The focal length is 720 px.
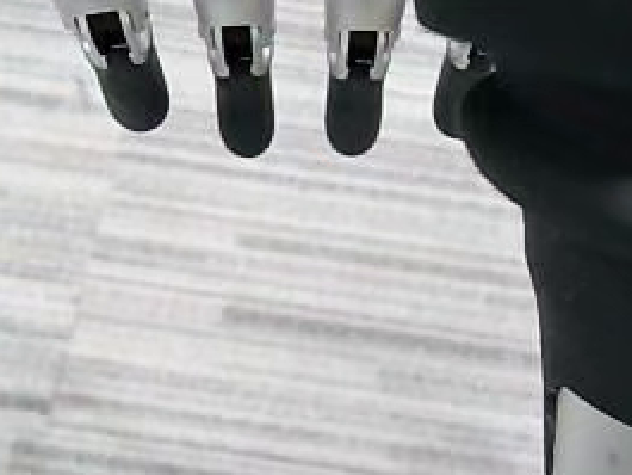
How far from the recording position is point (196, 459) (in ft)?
1.65

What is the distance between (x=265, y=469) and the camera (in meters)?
0.50

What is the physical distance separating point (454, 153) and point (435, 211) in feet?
0.20

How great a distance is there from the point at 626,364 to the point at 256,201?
21.22 inches

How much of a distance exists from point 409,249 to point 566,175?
1.719ft

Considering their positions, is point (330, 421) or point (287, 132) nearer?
point (330, 421)

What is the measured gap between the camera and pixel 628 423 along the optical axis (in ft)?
0.25

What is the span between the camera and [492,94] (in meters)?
0.08

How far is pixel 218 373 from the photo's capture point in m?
0.53

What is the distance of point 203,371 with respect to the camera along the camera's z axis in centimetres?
53.5

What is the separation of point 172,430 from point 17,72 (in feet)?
1.15

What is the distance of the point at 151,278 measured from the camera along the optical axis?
569 mm

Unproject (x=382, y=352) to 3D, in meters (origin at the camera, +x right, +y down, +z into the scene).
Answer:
(0.051, 0.089, 0.546)

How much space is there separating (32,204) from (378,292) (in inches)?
11.40

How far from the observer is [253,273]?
57.4 centimetres

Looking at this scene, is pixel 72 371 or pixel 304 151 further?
pixel 304 151

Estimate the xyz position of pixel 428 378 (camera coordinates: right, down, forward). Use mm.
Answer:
(85, 107, 537)

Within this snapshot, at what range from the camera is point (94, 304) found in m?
0.56

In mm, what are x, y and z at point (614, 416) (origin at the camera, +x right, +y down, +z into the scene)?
(33, 20, 78)

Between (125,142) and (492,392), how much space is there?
366mm
